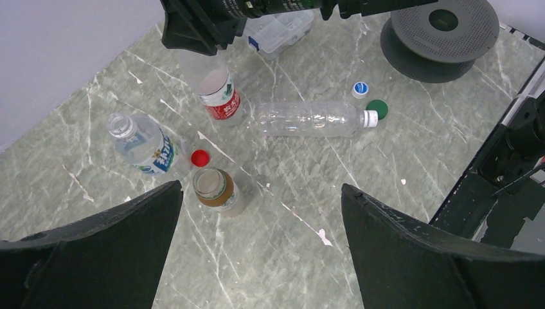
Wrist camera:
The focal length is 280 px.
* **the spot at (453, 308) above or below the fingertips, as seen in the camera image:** Below.
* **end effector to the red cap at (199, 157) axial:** 25 centimeters.
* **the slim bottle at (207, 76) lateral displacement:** 9 centimeters left.
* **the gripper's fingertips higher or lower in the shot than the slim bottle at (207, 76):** Lower.
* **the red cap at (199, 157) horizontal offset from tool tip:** 13 centimeters left.
